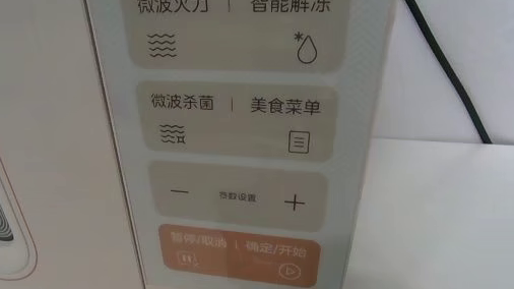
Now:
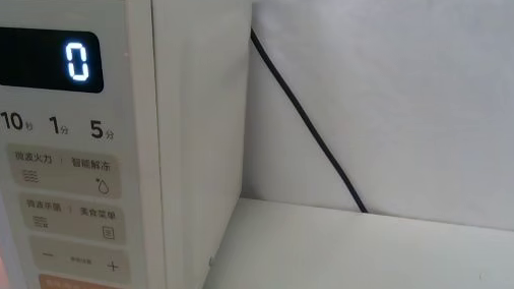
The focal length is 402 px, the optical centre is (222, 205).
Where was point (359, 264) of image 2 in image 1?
[511, 204]
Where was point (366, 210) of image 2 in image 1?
[489, 140]
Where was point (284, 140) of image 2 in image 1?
[391, 58]
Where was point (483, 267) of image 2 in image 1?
out of view
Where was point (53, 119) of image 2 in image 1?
out of view
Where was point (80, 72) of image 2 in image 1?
out of view
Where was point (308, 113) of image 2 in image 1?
[427, 17]
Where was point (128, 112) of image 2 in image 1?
out of view
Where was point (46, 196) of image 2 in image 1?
[188, 84]
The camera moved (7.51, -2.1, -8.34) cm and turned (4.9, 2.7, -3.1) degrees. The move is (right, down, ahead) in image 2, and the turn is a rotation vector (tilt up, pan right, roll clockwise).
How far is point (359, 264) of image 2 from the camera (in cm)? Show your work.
Match in image 1: (511, 204)
Lens distortion: small
Without the rotation = (511, 204) rotated by (-4.9, -2.7, 3.1) degrees = (483, 253)
Shift in x = 483 − 359 = 124 px
Pixels from centre = 483 − 222 = 261 px
Depth = (focal length × move right − pixels from centre × move ahead) / shift = (402 × 7.51 − 261 × (-8.34)) / 124 = (3019.02 − (-2176.74)) / 124 = 5195.76 / 124 = 41.9 cm
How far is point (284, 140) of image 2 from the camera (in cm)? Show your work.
Match in image 1: (391, 58)
Lens distortion: small
Without the rotation = (391, 58) rotated by (-4.9, -2.7, 3.1) degrees = (372, 107)
Shift in x = 372 − 284 = 88 px
Pixels from centre = 372 − 222 = 150 px
Depth = (focal length × move right − pixels from centre × move ahead) / shift = (402 × 7.51 − 150 × (-8.34)) / 88 = (3019.02 − (-1251)) / 88 = 4270.02 / 88 = 48.5 cm
